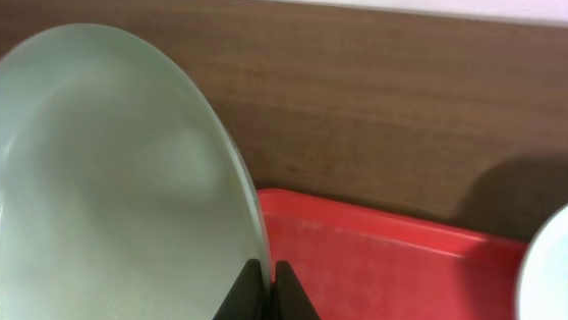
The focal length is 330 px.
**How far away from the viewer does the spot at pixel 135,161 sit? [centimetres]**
11.1cm

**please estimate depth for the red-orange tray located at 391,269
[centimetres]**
24.4cm

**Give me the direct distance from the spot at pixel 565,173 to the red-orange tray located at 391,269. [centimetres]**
17.0cm

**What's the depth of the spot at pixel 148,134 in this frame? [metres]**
0.108m

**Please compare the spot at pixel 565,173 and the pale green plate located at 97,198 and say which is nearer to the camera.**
The pale green plate located at 97,198

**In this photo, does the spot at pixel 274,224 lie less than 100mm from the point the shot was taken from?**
Nope

